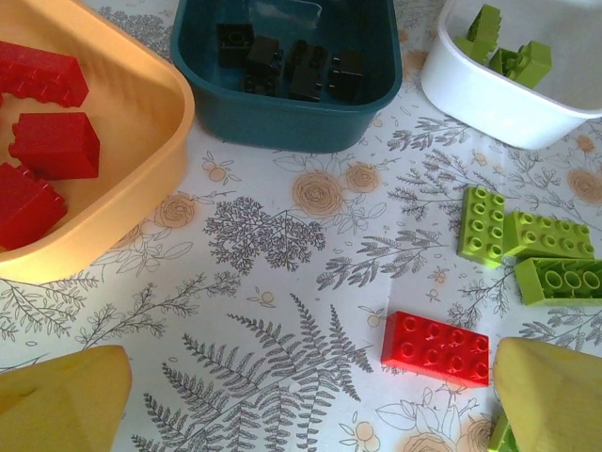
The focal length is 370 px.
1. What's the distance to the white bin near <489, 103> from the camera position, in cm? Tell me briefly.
Depth: 30.7 cm.
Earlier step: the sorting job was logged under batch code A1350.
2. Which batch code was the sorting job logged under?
The sorting job was logged under batch code A1350.
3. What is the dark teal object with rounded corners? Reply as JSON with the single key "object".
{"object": "bin"}
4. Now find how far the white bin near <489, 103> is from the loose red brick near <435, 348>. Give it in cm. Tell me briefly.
Straight line: 21.1 cm.
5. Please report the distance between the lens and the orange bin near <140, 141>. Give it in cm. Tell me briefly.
Somewhere near 27.4 cm.
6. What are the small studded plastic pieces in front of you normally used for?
building toy models
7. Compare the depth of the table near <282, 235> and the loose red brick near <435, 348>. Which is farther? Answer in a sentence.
It would be the table.
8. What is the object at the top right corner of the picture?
a white bin
